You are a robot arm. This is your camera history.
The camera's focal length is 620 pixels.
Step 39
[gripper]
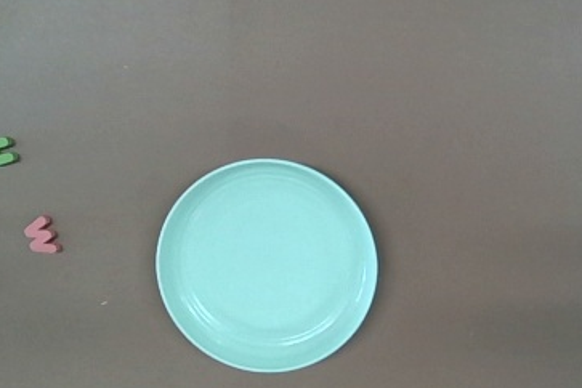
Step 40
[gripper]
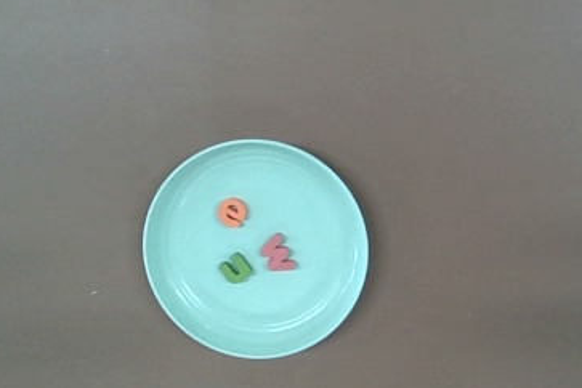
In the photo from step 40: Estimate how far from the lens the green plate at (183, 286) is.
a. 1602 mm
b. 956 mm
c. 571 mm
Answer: c
